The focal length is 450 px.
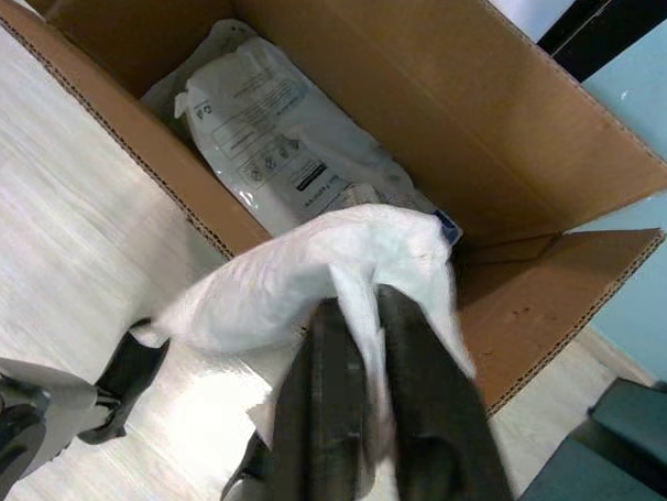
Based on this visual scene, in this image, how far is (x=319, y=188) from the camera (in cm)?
49.9

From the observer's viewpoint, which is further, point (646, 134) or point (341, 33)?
point (341, 33)

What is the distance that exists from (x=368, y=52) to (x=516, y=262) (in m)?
0.22

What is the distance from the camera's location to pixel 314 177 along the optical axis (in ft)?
1.64

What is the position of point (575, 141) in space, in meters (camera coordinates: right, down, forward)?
(0.145, -0.066, 0.268)

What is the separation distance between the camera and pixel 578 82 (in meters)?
0.26

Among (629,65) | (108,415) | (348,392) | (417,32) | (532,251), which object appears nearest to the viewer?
(348,392)

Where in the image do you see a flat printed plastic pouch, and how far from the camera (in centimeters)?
[277, 135], 49.4 centimeters

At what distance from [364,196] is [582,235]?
0.735ft

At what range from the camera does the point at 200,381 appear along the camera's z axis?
645mm

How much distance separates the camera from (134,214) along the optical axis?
2.123 ft

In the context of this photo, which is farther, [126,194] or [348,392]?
[126,194]

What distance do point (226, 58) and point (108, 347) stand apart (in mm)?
428

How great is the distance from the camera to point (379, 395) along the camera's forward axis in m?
0.07

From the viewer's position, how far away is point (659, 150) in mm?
259

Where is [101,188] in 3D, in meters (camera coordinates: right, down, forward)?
(-0.340, -0.091, 0.648)

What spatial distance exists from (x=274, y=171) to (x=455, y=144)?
0.20 metres

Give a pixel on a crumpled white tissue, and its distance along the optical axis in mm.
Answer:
(305, 273), 95 mm

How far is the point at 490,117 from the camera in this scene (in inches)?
12.19
